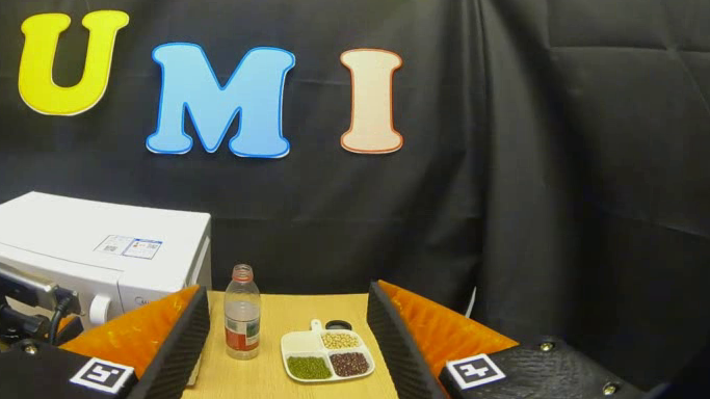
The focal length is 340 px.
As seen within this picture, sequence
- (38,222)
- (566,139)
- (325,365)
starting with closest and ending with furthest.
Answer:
(38,222) → (325,365) → (566,139)

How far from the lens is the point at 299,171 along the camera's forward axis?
78.4cm

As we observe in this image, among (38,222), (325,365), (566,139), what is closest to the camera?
(38,222)

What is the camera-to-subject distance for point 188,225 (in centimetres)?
50.7

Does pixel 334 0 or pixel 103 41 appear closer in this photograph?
pixel 103 41

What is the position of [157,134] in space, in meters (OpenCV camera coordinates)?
(-0.458, -0.163, 0.663)

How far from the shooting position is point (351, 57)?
2.521 ft

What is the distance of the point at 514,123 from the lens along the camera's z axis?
2.487ft

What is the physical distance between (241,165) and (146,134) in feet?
0.823

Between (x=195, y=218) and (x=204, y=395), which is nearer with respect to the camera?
(x=204, y=395)

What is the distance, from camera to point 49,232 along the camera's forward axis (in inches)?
13.29

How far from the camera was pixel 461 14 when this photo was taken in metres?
0.822

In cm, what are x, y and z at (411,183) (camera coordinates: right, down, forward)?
(14.8, -4.4, 86.5)

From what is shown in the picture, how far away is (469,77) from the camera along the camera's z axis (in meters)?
0.835

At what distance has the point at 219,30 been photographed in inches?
25.81

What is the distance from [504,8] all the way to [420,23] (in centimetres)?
26.9

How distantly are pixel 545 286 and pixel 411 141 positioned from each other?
55.0 centimetres

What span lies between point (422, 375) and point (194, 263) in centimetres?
42.2

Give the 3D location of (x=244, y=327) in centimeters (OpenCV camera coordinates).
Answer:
(-16.5, 24.3, 48.5)

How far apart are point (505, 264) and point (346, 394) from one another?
509 millimetres

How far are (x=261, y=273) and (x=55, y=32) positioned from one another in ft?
3.016

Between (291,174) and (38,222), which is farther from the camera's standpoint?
(291,174)

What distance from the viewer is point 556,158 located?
0.683 metres
